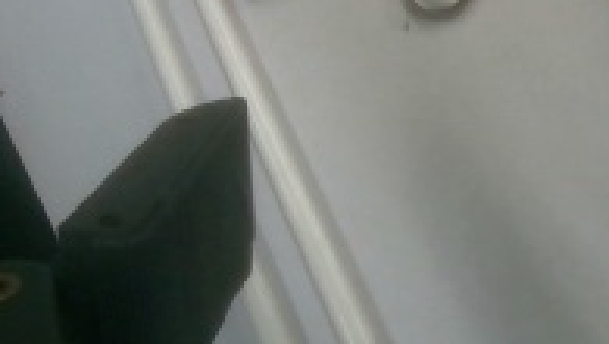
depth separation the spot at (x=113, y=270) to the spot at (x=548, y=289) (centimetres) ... 8.9
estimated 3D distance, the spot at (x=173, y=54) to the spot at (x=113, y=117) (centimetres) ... 2.2
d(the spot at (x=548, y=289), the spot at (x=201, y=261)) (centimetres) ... 10.4
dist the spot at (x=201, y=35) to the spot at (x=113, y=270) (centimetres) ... 12.1
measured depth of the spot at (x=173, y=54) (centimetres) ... 18.2
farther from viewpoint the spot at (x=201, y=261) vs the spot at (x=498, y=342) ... spot at (x=498, y=342)
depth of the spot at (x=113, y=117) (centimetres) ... 18.3
